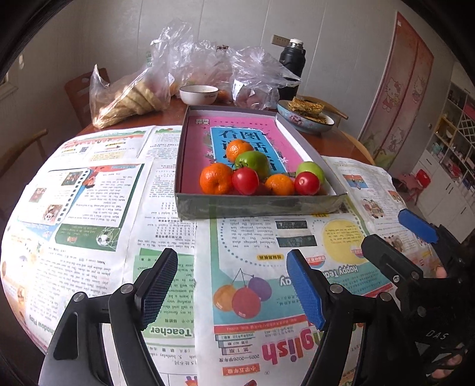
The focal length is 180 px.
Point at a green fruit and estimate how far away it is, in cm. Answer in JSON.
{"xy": [254, 160], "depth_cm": 21.8}
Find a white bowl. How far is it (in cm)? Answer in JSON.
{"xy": [196, 94], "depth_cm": 41.8}
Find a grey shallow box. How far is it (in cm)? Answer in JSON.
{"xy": [192, 207], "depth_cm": 19.1}
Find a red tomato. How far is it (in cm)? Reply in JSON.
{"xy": [307, 183], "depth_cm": 20.0}
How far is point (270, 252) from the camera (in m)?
0.190
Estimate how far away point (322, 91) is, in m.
1.084
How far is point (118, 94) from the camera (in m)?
0.329
